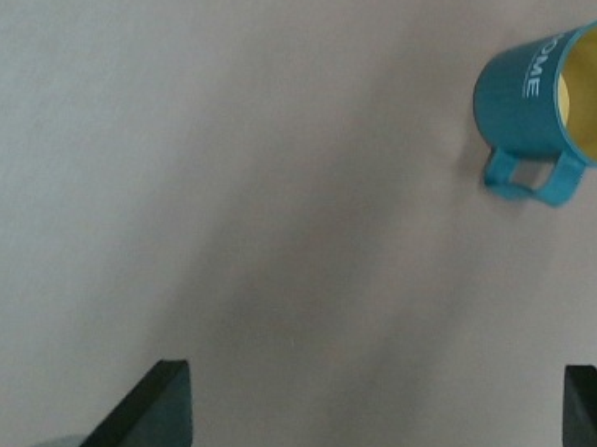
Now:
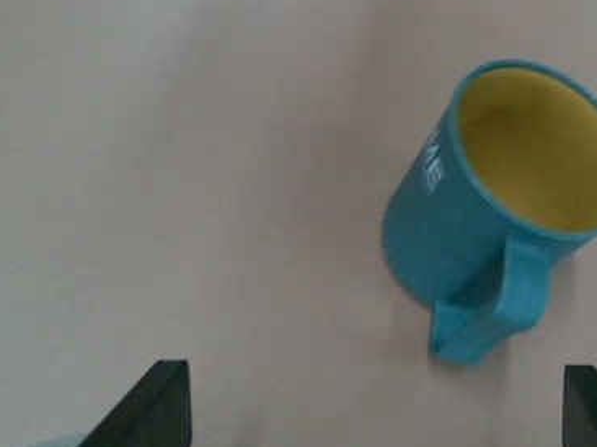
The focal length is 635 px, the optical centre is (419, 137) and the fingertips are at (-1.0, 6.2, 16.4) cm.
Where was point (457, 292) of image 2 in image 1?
[514, 151]
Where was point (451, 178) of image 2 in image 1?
[542, 98]
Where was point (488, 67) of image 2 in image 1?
out of view
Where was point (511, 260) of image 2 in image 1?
[560, 166]
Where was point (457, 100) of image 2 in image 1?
[570, 43]
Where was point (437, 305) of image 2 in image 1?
[498, 150]
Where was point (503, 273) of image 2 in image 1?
[552, 171]
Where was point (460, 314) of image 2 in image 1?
[513, 163]
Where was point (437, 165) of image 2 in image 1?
[536, 84]
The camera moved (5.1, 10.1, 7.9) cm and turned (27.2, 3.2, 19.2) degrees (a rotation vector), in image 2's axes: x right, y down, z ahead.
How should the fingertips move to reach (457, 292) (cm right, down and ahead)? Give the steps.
Same point in image 1: (514, 151)
Lens distortion: small
Without the rotation = (514, 151) rotated by (-27.2, -3.2, -19.2) degrees = (541, 441)
Shift in y = 441 - 292 = 149 px
Pixels from centre = 441 - 137 = 304 px
Depth = (focal length × move down - pixels from centre × move ahead) / shift = (635 × 10.1 - 304 × 7.9) / 149 = (6413.5 - 2401.6) / 149 = 4011.9 / 149 = 26.9 cm
Right of the camera = (x - centre x) × depth / focal length = (457 - 419) × 26.9 / 635 = 1.6 cm
Down from the camera = (y - centre y) × depth / focal length = (292 - 137) × 26.9 / 635 = 6.6 cm
From the fingertips = (right, down, depth) - fingertips = (1.6, 6.6, 26.9) - (-1.0, 6.2, 16.4) = (2.6, 0.4, 10.5) cm
If I closed now, would that point be between the fingertips? no
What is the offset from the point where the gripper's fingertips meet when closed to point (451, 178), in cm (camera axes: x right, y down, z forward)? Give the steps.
Same point in image 1: (542, 98)
Lens distortion: small
Without the rotation = (542, 98) rotated by (-27.2, -3.2, -19.2) degrees = (545, 371)
Shift in y = 371 - 178 = 193 px
Pixels from centre = 371 - 137 = 234 px
Depth = (focal length × move down - pixels from centre × move ahead) / shift = (635 × 10.1 - 234 × 7.9) / 193 = (6413.5 - 1848.6) / 193 = 4564.9 / 193 = 23.7 cm
Right of the camera = (x - centre x) × depth / focal length = (451 - 419) × 23.7 / 635 = 1.2 cm
Down from the camera = (y - centre y) × depth / focal length = (178 - 137) × 23.7 / 635 = 1.5 cm
From the fingertips = (right, down, depth) - fingertips = (1.2, 1.5, 23.7) - (-1.0, 6.2, 16.4) = (2.2, -4.7, 7.3) cm
If I closed now, would that point be between the fingertips? no
